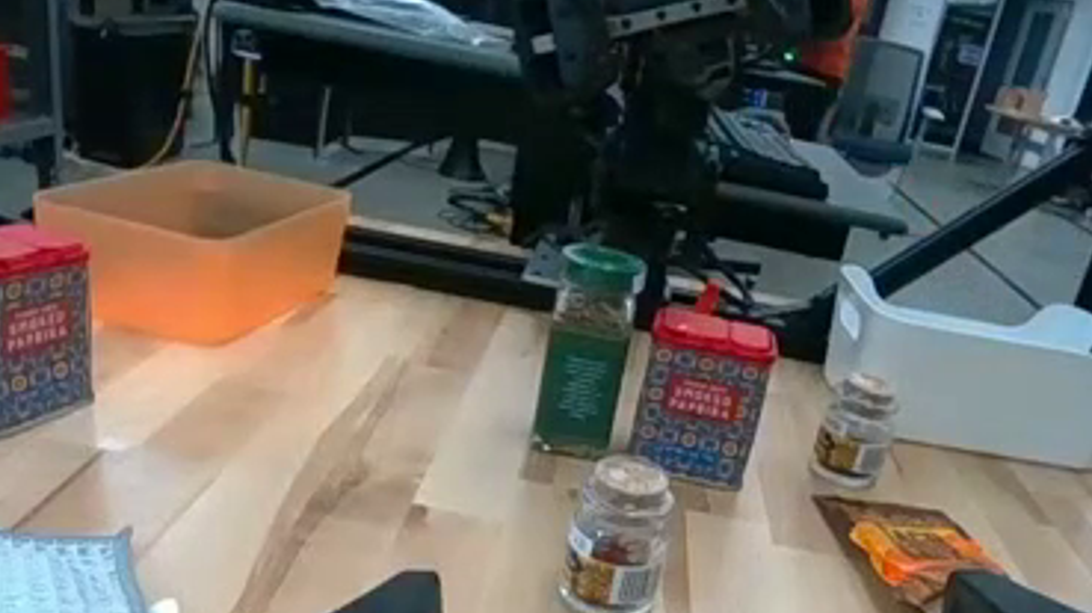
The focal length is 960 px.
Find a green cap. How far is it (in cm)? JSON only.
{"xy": [605, 270], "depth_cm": 48.8}
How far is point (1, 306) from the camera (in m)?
0.419
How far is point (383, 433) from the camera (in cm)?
51.3
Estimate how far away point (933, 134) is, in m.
3.958
